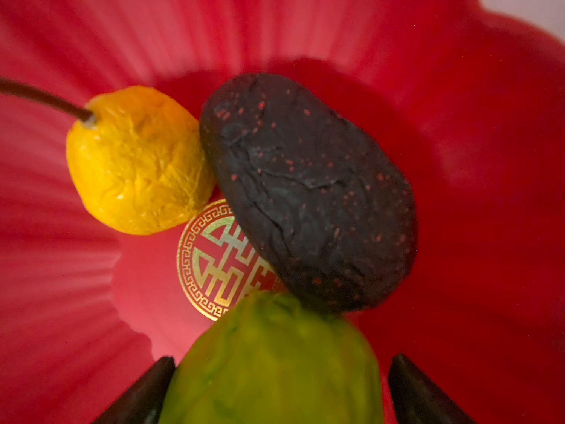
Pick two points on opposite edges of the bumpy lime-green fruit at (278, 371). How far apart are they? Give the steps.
Physical size ~ 6.1 cm
Edges: (176, 371), (378, 371)
Size in the image = 378 - 176 = 202 px
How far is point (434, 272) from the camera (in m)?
0.10
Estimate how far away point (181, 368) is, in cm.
7.8
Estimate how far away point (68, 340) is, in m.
0.12
